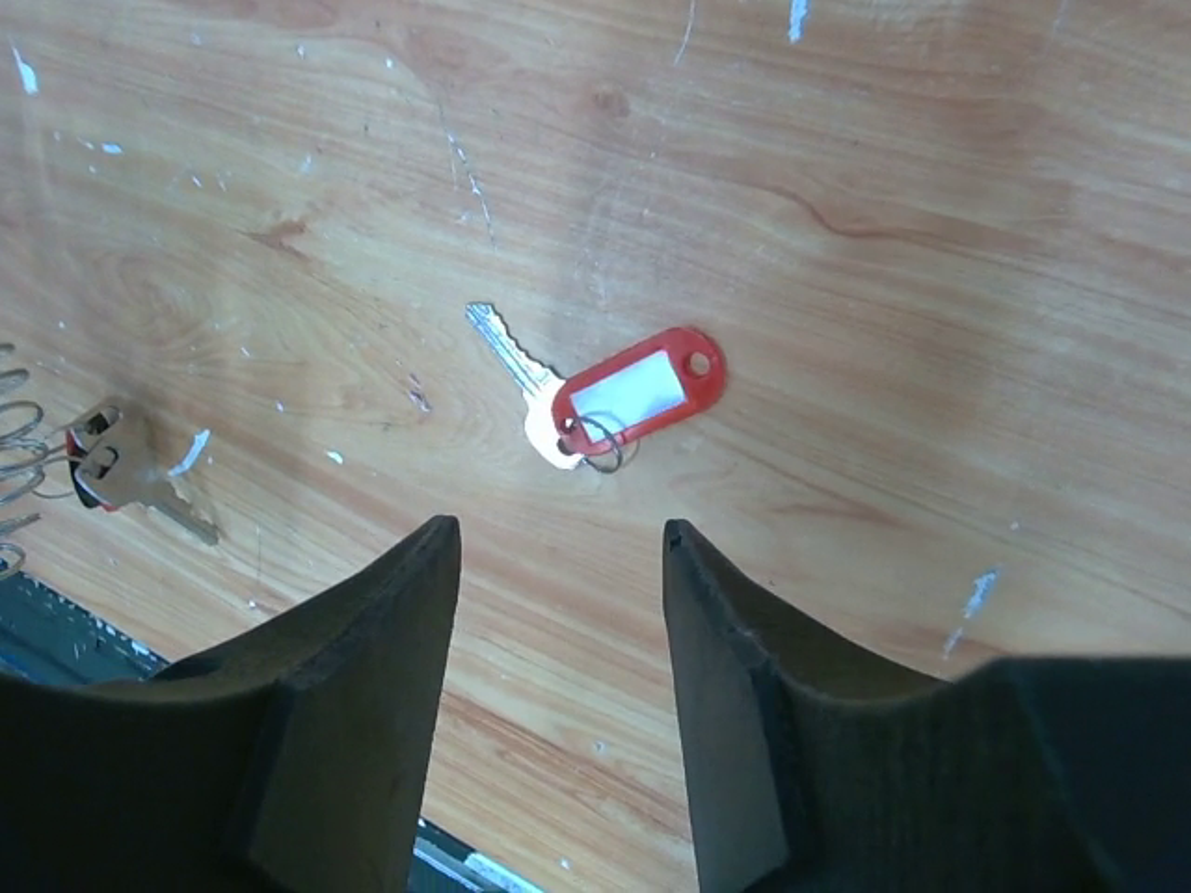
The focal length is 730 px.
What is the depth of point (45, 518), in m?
0.322
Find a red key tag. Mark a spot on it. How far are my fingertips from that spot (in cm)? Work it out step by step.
Where the fingertips would meet: pixel (558, 537), depth ≈ 14.9 cm
Red key tag: pixel (659, 382), depth ≈ 18.4 cm
Ahead = object depth - fingertip depth = 18.4 - 14.9 = 3.5 cm
Right of the fingertips ≈ 2.4 cm
Down from the fingertips ≈ -3.5 cm
Distance = sqrt(ahead^2 + right^2 + down^2) = sqrt(3.5^2 + 2.4^2 + (-3.5)^2) = 5.5 cm
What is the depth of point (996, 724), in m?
0.035
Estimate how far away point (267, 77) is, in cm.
20.4
